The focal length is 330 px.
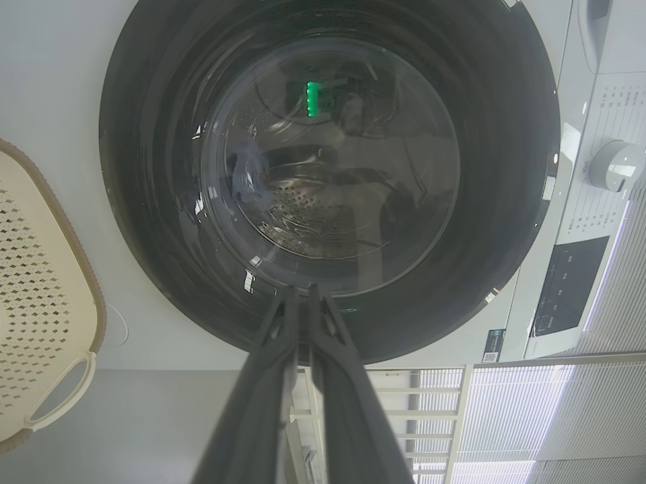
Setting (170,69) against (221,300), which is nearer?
(170,69)

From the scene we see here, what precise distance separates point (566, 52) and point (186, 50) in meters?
0.372

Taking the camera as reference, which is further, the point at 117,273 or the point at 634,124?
the point at 117,273

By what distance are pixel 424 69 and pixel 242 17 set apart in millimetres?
182

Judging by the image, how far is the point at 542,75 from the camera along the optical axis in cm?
30.2

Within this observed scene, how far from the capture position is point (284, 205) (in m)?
0.409

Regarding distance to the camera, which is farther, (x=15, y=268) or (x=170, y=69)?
(x=15, y=268)

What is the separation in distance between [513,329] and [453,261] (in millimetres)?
175

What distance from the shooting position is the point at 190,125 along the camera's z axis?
13.78 inches

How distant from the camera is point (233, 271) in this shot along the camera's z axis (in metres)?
0.417

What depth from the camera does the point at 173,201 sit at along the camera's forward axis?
37.4 cm

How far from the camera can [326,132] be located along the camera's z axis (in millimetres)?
373

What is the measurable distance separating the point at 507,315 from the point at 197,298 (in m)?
0.423

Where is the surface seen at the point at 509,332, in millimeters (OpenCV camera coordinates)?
(272, 132, 471)

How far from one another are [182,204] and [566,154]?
0.438 meters

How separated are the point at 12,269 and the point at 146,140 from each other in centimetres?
27.9

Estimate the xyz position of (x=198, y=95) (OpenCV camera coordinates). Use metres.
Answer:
(-0.128, -0.151, 0.338)

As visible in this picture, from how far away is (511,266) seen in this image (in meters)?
0.375

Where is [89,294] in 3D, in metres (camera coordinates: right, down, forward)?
(-0.322, 0.073, 0.433)

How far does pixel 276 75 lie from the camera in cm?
34.7

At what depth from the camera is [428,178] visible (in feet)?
1.243
